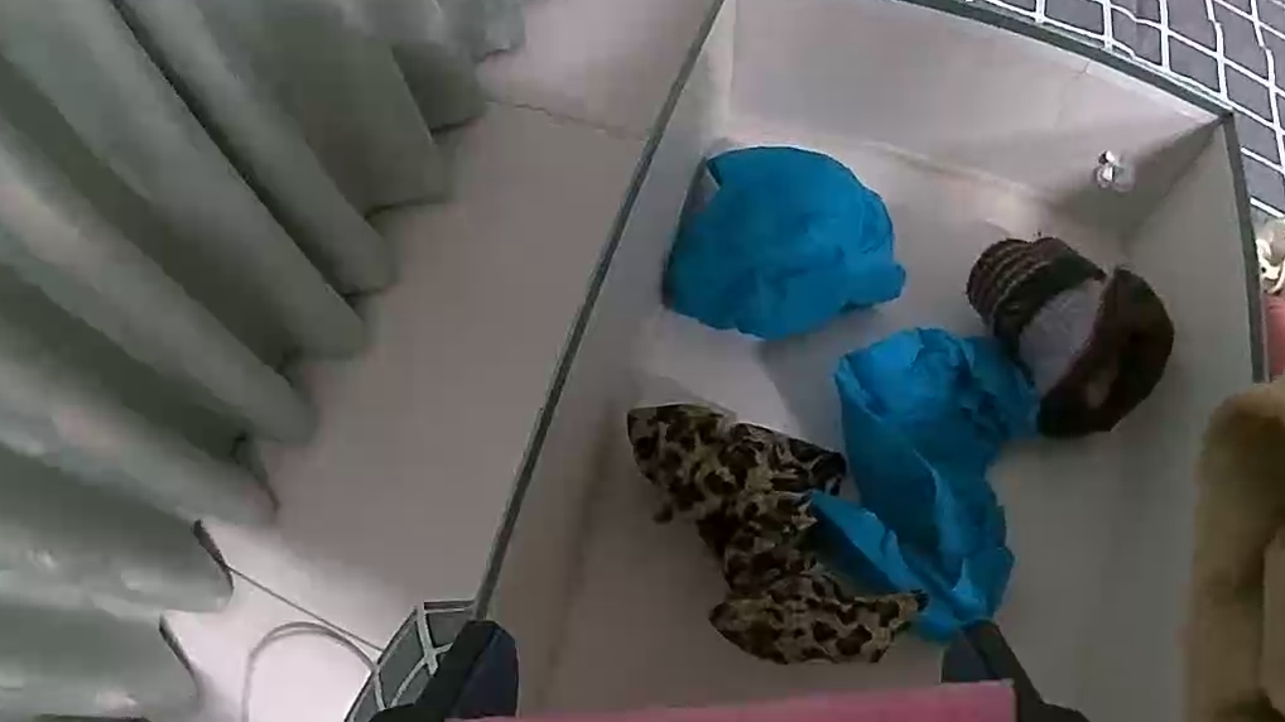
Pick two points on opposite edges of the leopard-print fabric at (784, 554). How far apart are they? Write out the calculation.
Real size ≈ 8.8 cm
Endpoints: (703, 405), (842, 660)
Size in pixels = √((842 - 703)² + (660 - 405)²) = 290 px
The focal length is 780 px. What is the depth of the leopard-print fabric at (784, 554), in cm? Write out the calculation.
Depth = focal length × real size / size in pixels = 780 × 8.8 / 290 = 23.7 cm
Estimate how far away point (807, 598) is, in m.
0.202
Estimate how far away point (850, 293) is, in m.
0.273
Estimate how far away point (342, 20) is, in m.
0.625
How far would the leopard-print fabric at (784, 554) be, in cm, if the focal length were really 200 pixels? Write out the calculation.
Depth = focal length × real size / size in pixels = 200 × 8.8 / 290 = 6.1 cm
